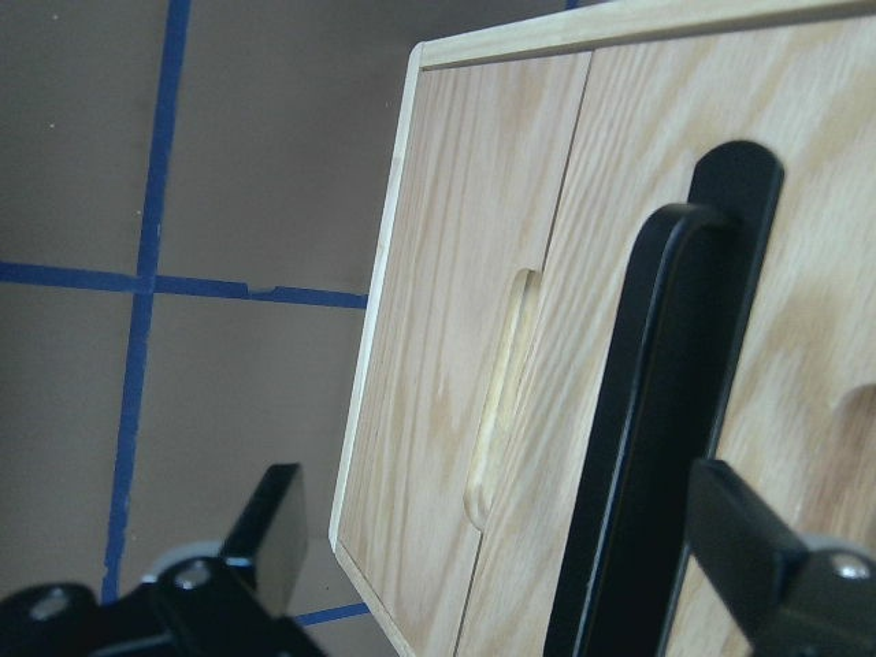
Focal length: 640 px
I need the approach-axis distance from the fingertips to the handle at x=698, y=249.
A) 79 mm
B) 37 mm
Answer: B) 37 mm
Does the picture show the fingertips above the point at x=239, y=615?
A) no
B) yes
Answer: B) yes
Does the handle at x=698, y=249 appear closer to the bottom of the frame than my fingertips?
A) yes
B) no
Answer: B) no
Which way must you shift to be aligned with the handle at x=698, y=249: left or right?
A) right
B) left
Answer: A) right
